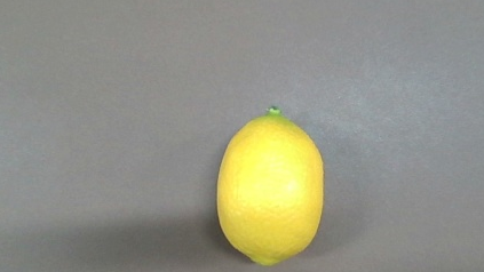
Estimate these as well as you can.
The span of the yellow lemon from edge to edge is 0.06 m.
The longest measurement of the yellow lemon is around 0.09 m.
